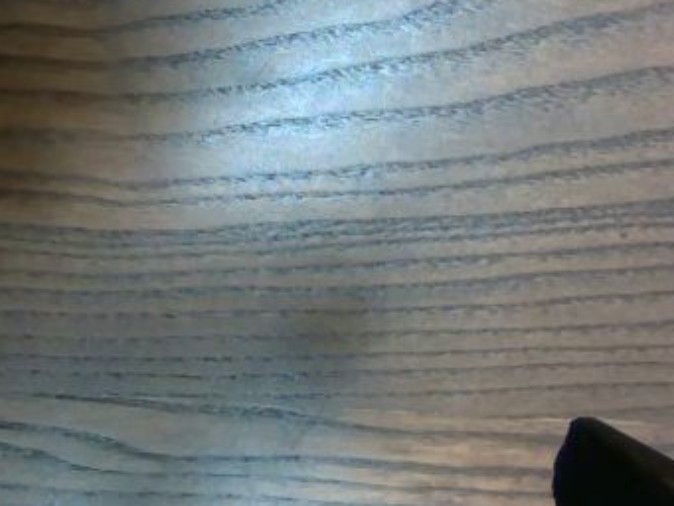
How far from the point at (89, 68) is the point at (465, 327)?
[1] 0.06 m
[2] 0.11 m
=> [2]
the point at (279, 366) further from lens than the point at (38, 14)
[1] No
[2] Yes
=> [2]
Figure out whether the point at (465, 327) or the point at (10, 214) is nearer the camera.
[1] the point at (465, 327)
[2] the point at (10, 214)
=> [2]
Where along the depth axis is the point at (105, 95), counting from the camera?
[1] 1.25 m
[2] 0.58 m
[3] 0.27 m
[4] 0.13 m
=> [4]
From this vantage point, how far off is the point at (89, 68)?
[1] 0.51 m
[2] 0.25 m
[3] 0.13 m
[4] 1.03 m
=> [3]
Calculate the distance from the point at (279, 366) to the point at (38, 14).
[1] 0.05 m
[2] 0.09 m
=> [2]
Tell me the distance between the camera and the point at (60, 89).
[1] 0.13 m
[2] 0.06 m
=> [1]
